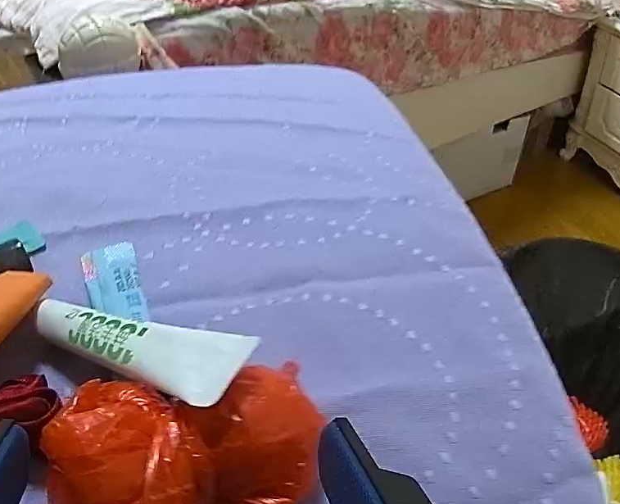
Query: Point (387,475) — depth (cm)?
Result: 9.3cm.
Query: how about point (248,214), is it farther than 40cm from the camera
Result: Nope.
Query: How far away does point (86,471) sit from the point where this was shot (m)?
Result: 0.096m.
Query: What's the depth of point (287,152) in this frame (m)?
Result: 0.275m.
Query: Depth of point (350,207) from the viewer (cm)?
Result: 23.9cm.
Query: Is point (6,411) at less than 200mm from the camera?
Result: Yep.
